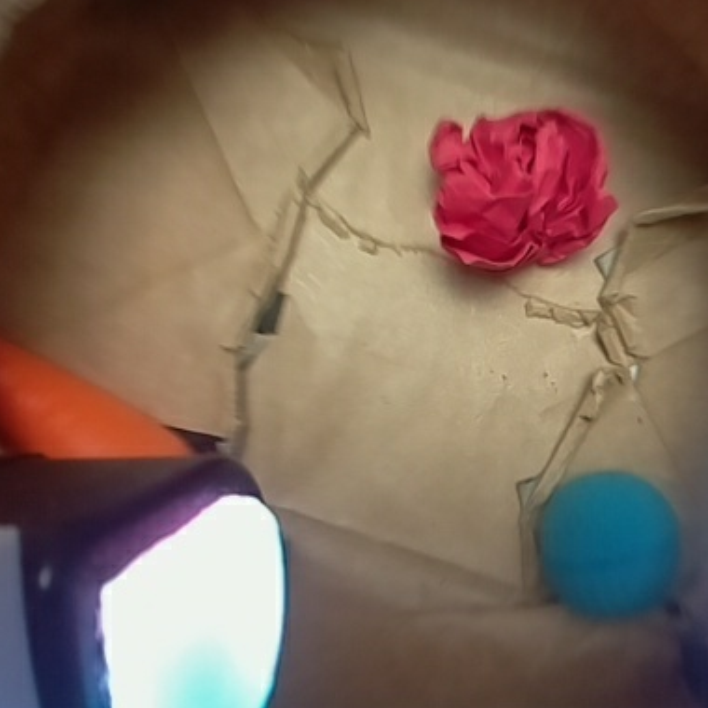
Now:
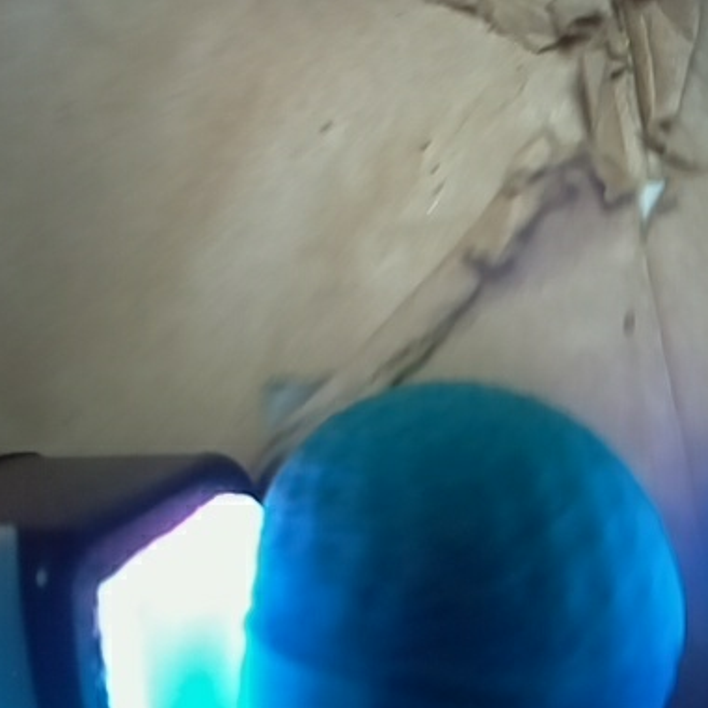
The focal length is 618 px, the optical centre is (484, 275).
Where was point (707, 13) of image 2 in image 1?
[634, 295]
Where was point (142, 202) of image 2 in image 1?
[438, 428]
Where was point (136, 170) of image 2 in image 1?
[431, 416]
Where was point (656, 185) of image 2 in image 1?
[634, 366]
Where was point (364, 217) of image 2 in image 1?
[530, 409]
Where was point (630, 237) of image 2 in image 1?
[633, 390]
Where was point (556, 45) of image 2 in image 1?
[584, 324]
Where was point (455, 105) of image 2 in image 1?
[551, 356]
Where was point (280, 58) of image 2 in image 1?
[476, 354]
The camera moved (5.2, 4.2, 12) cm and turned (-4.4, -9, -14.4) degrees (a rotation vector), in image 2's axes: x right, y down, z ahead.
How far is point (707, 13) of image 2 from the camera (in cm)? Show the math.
Same point in image 1: (634, 295)
Lens distortion: small
Without the rotation = (634, 295) rotated by (4.4, 9, 14.4) degrees = (736, 299)
Disparity in y = 299 - 13 = 286 px
Pixels from centre = 299 - 275 = 24 px
Depth = (focal length * move down - pixels from centre * move ahead) / disparity = (618 * 4.2 - 24 * 12) / 286 = (2595.6 - 288) / 286 = 2307.6 / 286 = 8.1 cm
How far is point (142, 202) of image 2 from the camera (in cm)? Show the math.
Same point in image 1: (438, 428)
Lens distortion: too large to triangulate
Depth: about 8.1 cm
